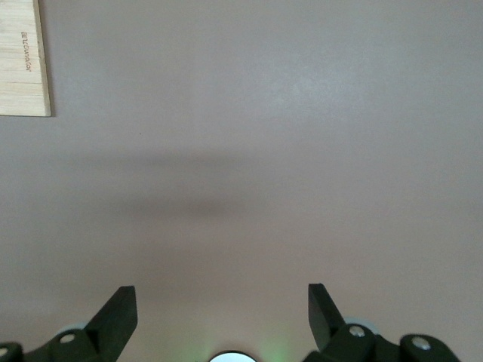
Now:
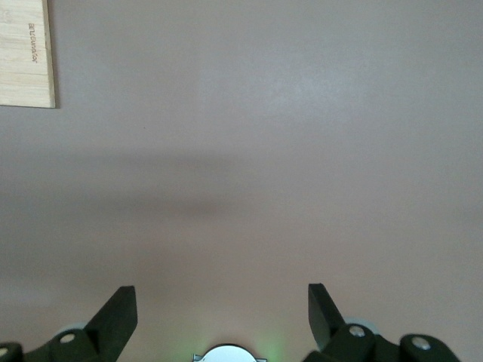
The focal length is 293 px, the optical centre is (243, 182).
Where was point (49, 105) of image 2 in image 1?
[44, 113]
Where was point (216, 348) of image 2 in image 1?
[219, 355]
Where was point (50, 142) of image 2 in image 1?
[47, 150]
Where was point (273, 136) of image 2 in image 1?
[272, 139]
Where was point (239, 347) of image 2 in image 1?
[243, 354]
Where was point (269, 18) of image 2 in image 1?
[264, 18]
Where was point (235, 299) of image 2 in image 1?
[238, 305]
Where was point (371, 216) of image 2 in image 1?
[375, 218]
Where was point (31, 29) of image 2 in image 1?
[24, 37]
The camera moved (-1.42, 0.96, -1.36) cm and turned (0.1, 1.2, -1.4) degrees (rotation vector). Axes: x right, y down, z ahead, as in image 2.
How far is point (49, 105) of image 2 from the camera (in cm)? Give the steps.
In image 1: (44, 113)
Lens distortion: small
With the camera's turn undone = (44, 113) rotated by (-0.1, -1.2, 1.4) degrees = (37, 108)
Shift in x = 37 - 49 = -12 px
Pixels from centre = 37 - 243 = -206 px
Depth = (focal length × move right - pixels from centre × move ahead) / shift = (293 × (-1.42) - (-206) × (-1.36)) / (-12) = (-416.06 - 280.16) / (-12) = -696.22 / (-12) = 58.0 cm
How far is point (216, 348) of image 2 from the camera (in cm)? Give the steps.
In image 1: (219, 355)
Lens distortion: small
With the camera's turn undone = (219, 355) rotated by (-0.1, -1.2, 1.4) degrees = (209, 355)
Shift in x = 209 - 216 = -7 px, too small to triangulate
Depth by eye ≈ 71.8 cm
